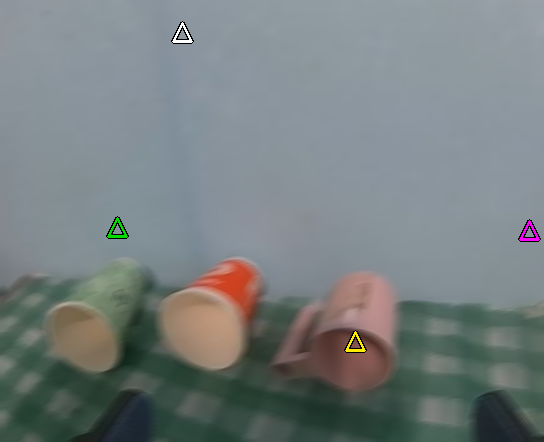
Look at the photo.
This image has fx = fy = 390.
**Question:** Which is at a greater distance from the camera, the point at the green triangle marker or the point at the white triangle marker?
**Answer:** The point at the green triangle marker.

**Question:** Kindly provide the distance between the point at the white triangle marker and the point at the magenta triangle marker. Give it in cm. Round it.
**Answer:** Around 41 cm.

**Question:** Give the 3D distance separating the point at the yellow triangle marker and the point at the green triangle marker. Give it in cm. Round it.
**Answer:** Around 33 cm.

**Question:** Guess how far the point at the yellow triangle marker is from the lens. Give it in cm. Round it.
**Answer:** Around 33 cm.

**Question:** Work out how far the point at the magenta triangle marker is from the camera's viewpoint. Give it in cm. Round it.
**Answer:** Around 34 cm.

